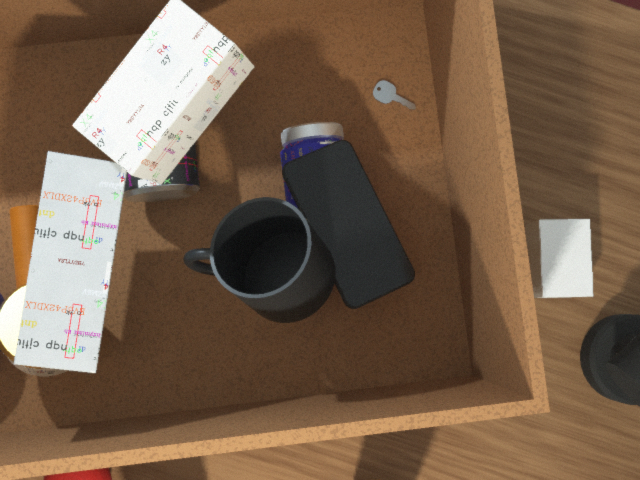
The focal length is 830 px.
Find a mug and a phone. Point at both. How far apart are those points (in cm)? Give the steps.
Mug: at (269, 260), depth ≈ 74.7 cm
Phone: at (349, 222), depth ≈ 75.5 cm
Offset across the image ≈ 8.0 cm
Depth offset = 75.5 − 74.7 = 0.8 cm
Total distance = √(offset across the image² + depth offset²) = √(8.0² + 0.8²) = 8.0 cm
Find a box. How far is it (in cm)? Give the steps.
Pixel: (560, 258)
Opposite edges: (557, 219), (560, 296)
Apparent size = √((560 − 557)² + (296 − 219)²) = 77 px
True size ≈ 7.3 cm
Depth = focal length × true size ÷ apparent size = 830 × 7.3 ÷ 77 = 78.7 cm
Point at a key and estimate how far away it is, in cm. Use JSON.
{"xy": [390, 95], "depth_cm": 83.8}
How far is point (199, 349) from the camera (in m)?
0.816
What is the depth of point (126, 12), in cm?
77.9
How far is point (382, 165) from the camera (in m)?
0.835
